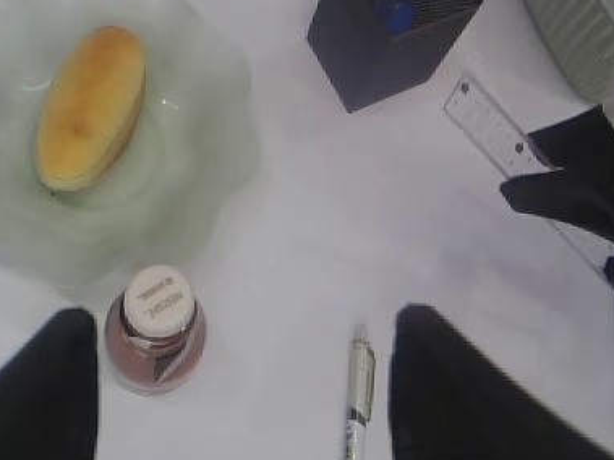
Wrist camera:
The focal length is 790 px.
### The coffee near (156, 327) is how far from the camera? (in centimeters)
Around 35.8 cm.

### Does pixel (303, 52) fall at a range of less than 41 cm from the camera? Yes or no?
No.

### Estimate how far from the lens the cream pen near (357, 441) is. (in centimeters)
Around 51.5 cm.

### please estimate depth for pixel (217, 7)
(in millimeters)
Around 595 mm.

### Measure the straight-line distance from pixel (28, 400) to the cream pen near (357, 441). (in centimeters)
Around 44.4 cm.

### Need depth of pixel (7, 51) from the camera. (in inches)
Around 20.5 in.

